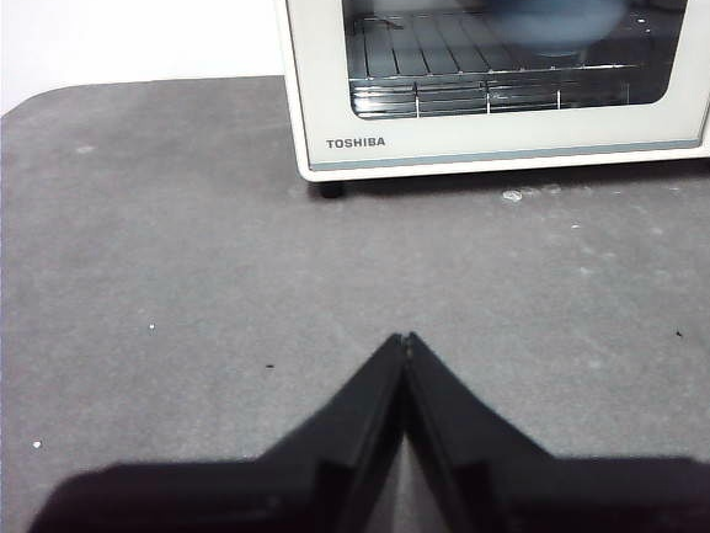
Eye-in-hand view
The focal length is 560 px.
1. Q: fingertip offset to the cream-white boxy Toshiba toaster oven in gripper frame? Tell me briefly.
2.7 cm right, 3.3 cm up and 28.9 cm forward in the gripper frame.
